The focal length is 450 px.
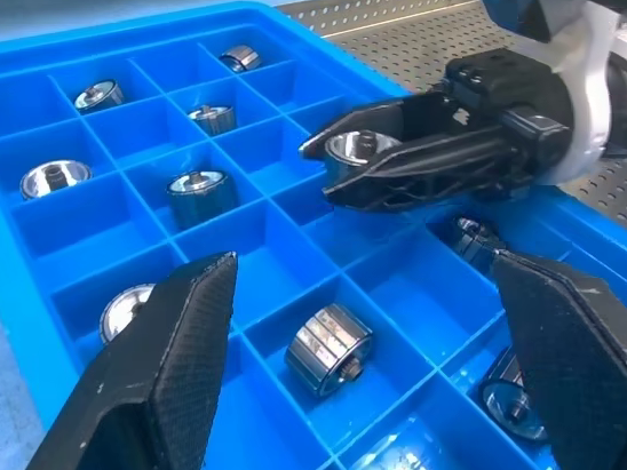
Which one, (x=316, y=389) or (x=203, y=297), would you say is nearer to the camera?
(x=203, y=297)

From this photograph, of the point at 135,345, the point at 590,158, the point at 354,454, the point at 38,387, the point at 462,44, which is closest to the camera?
the point at 135,345

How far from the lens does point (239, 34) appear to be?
0.342 metres

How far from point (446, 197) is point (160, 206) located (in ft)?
0.506

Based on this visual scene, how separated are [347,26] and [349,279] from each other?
37.2cm

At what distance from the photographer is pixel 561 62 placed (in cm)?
18.4

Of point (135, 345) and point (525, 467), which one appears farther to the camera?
point (525, 467)

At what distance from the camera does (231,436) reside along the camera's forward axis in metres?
0.176

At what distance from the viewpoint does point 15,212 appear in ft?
0.667

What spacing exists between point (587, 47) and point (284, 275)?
165 millimetres

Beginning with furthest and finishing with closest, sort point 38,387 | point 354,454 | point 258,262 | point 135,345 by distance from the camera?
1. point 258,262
2. point 354,454
3. point 38,387
4. point 135,345

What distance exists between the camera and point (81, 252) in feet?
0.751

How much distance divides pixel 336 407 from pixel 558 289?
0.429 ft

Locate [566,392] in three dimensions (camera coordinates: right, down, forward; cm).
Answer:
(4.3, 2.7, 7.5)

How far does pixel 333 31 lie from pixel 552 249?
34.7 cm

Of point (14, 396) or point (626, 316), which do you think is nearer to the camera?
point (626, 316)

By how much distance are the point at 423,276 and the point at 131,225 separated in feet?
0.515

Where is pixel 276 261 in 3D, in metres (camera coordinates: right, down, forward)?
(-0.019, 0.014, 0.233)

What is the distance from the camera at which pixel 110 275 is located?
18.7 cm

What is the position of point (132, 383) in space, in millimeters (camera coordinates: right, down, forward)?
(-25, 20, 61)

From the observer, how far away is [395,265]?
227mm

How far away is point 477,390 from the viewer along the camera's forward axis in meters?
0.191

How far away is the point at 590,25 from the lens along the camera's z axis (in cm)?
16.8
